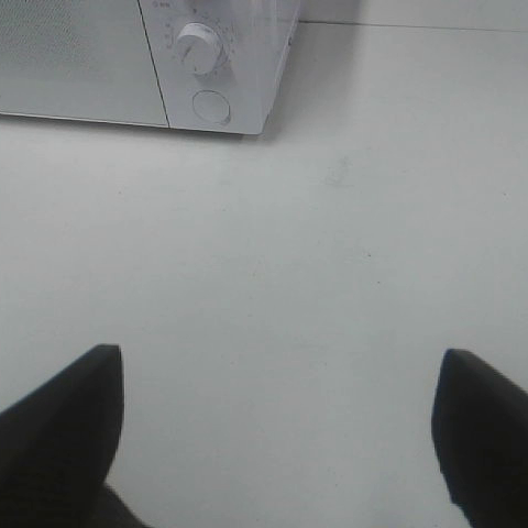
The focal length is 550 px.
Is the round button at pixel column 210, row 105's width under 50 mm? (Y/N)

Y.

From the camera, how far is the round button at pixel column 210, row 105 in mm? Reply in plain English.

I'd say 501 mm.

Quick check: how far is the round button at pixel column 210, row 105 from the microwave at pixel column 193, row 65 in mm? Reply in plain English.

Estimated: 52 mm.

